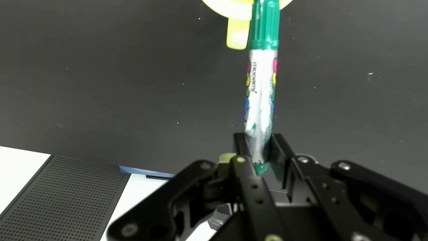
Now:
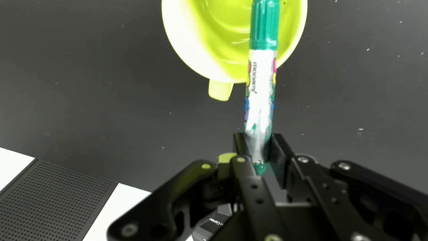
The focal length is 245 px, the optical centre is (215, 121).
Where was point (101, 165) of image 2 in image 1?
[120, 147]
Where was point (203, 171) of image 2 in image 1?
on the gripper
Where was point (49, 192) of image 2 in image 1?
[64, 191]
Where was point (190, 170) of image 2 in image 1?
on the gripper
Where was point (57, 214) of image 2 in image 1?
[75, 211]
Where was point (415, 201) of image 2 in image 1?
on the gripper
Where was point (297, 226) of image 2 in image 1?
on the gripper
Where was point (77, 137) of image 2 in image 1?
[95, 120]
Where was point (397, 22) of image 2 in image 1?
out of view
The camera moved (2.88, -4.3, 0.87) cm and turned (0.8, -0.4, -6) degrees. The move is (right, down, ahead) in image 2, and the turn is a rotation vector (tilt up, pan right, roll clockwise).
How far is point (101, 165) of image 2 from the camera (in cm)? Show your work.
Same point in image 1: (120, 147)
Lens distortion: small
Without the rotation = (120, 147) rotated by (-0.8, 0.4, 6) degrees = (119, 140)
Parallax in y = 140 - 165 = -25 px
Pixels from centre = 140 - 121 = 19 px
Depth = (focal length × move down - pixels from centre × move ahead) / parallax = (245 × (-4.3) - 19 × 0.87) / (-25) = (-1053.5 - 16.53) / (-25) = -1070.03 / (-25) = 42.8 cm
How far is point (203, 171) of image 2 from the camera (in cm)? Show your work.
Same point in image 1: it moves with the camera, so can't triangulate
Estimated depth ≈ 11.6 cm
